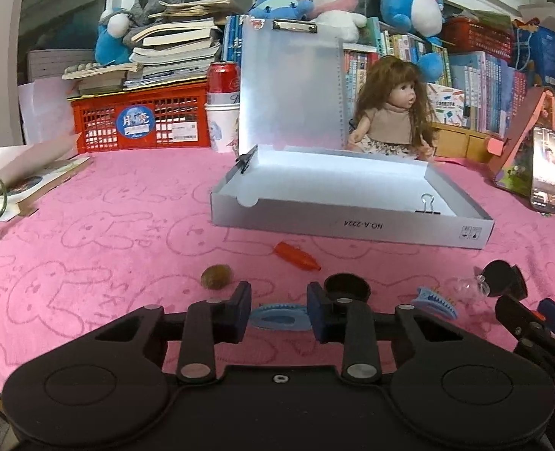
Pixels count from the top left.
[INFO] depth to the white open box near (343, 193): 14.3 in
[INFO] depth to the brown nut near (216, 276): 7.8 in
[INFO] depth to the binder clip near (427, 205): 13.7 in
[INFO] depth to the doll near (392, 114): 20.3 in
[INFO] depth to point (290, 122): 21.4 in
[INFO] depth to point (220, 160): 19.5 in
